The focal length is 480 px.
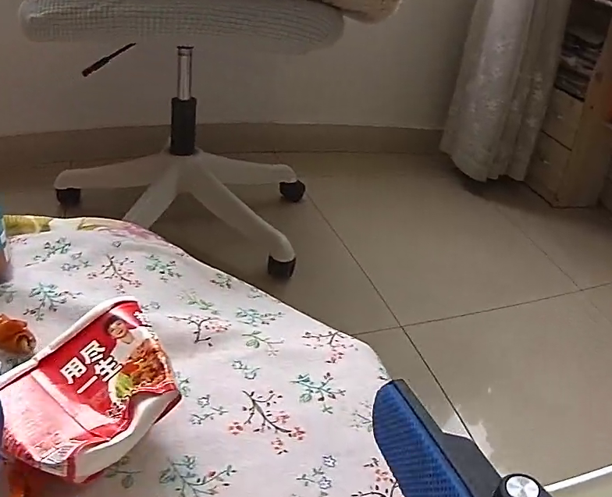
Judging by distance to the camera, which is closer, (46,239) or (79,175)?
(46,239)

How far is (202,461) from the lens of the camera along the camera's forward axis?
298 mm

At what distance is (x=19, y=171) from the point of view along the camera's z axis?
110.5 centimetres

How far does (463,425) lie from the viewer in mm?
700

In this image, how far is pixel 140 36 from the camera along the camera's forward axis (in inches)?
22.50

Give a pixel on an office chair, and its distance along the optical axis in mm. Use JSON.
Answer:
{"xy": [191, 1], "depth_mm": 566}

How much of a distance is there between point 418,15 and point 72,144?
1113 millimetres

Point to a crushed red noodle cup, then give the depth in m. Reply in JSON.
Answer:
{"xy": [86, 395], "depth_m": 0.269}

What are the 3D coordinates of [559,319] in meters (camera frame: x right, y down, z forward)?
(0.587, 0.151, 0.981)

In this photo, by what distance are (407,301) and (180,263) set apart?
21.74 inches

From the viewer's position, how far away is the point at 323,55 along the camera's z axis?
1.334m

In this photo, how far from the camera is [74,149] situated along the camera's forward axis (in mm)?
1189

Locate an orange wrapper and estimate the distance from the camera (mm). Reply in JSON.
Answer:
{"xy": [1, 328], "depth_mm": 324}

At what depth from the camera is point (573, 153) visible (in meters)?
1.406

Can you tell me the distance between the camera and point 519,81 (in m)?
1.280

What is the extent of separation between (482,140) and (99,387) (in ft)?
4.381

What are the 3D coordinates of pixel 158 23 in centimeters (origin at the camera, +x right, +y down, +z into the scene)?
(-18.0, -29.9, 56.4)

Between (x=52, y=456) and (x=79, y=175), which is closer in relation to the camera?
(x=52, y=456)

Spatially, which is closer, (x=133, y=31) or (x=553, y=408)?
(x=133, y=31)

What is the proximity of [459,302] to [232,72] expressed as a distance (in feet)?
2.754
